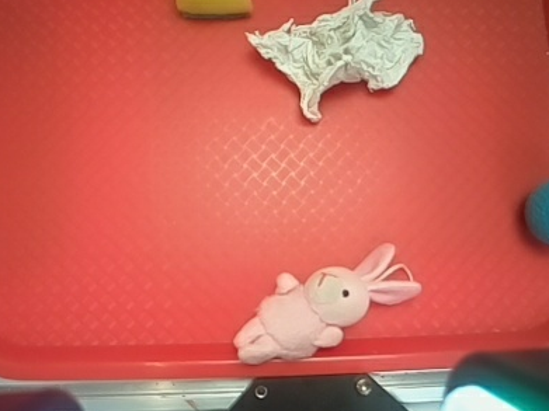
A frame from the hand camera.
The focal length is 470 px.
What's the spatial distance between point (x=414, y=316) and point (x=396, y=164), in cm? It comes to 9.5 cm.
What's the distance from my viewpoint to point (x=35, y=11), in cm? 30.8 cm or so.
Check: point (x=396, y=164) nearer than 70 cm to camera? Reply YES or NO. YES.
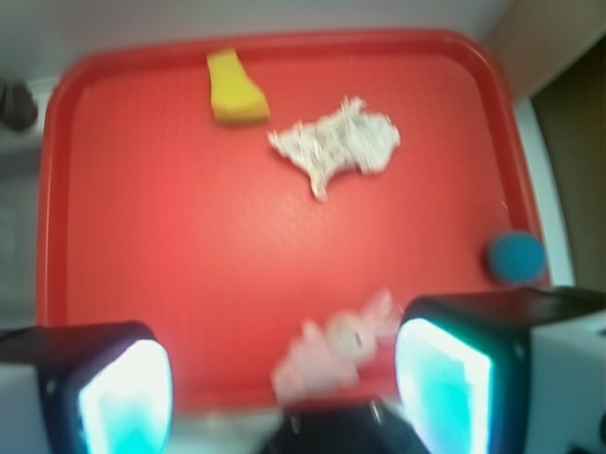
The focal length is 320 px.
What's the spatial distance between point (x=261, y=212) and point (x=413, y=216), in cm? It comes to 12.7 cm.
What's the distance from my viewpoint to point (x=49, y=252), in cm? 23.0 cm or so.
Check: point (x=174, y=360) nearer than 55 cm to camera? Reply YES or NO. YES.
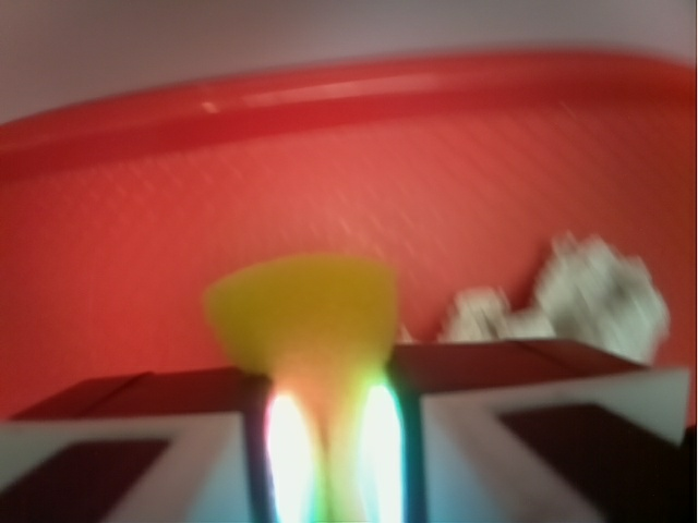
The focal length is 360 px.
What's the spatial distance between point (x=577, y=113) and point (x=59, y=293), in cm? It comes to 21.3 cm.
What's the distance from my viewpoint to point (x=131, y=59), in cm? 12.1 cm or so.
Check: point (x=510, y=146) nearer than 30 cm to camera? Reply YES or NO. YES.
